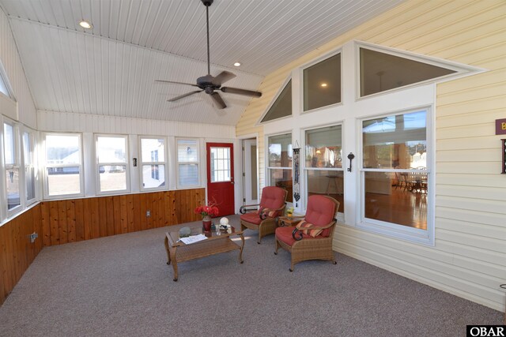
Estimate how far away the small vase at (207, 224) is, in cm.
366.4
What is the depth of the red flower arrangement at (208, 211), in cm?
371.5
